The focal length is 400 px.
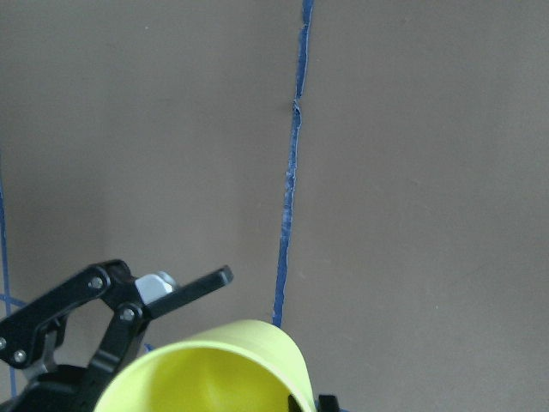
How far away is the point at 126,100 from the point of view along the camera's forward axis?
0.414 m

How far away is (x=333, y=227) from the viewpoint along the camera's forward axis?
0.355m

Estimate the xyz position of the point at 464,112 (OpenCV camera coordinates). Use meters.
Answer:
(0.143, -0.070, 0.301)

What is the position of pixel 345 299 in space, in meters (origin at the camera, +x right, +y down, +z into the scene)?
(0.064, 0.087, 0.363)

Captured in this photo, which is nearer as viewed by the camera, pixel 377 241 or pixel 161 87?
pixel 377 241

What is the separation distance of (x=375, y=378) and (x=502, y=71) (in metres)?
0.278

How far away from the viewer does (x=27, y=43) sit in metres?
0.451

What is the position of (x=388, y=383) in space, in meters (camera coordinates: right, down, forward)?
(0.103, 0.163, 0.362)

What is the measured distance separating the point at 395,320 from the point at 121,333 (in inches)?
9.29

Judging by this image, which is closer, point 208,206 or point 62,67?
point 208,206

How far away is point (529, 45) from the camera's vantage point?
0.912ft

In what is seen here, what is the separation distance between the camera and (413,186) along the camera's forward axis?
0.324 metres

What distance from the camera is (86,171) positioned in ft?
1.480

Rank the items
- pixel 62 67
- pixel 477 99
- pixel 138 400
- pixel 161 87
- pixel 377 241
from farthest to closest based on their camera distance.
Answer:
pixel 62 67
pixel 161 87
pixel 377 241
pixel 477 99
pixel 138 400

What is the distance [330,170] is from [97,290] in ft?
0.695

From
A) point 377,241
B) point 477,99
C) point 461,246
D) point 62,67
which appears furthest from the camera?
point 62,67

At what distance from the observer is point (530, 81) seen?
28.2cm

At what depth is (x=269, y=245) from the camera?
0.382 metres

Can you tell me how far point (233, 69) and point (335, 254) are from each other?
193 mm

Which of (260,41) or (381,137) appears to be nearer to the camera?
(381,137)

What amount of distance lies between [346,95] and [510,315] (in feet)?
0.723

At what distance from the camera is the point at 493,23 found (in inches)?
11.16

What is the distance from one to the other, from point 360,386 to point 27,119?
1.553ft
